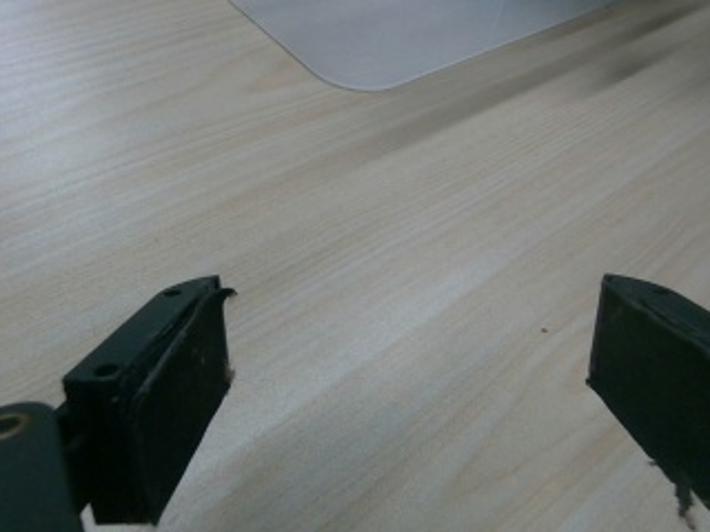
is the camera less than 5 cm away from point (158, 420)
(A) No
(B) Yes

(A)

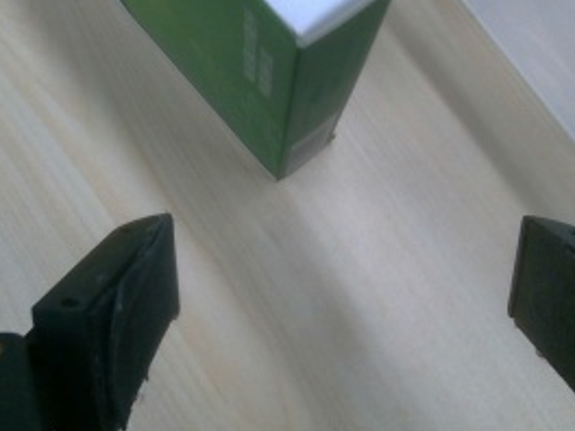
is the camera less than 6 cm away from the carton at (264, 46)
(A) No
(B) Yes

(A)

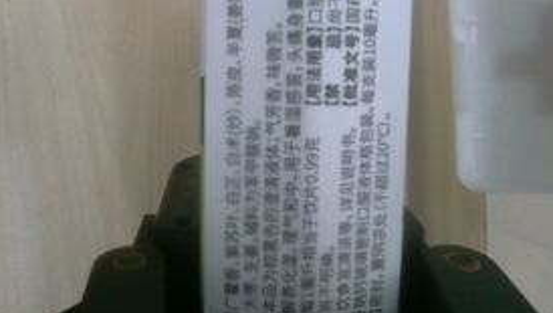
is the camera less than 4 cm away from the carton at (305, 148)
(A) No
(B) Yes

(A)

